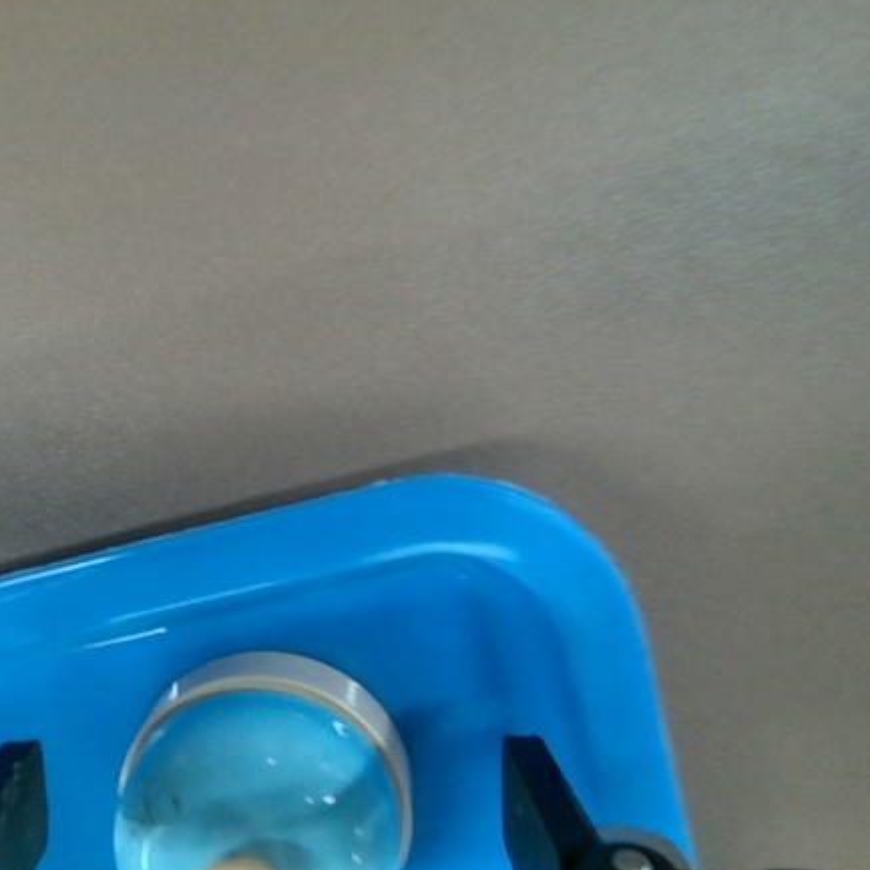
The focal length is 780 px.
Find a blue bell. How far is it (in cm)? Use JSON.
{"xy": [262, 830], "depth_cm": 14.3}
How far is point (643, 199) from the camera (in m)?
0.16
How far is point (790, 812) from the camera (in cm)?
17.3
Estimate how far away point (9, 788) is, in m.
0.13
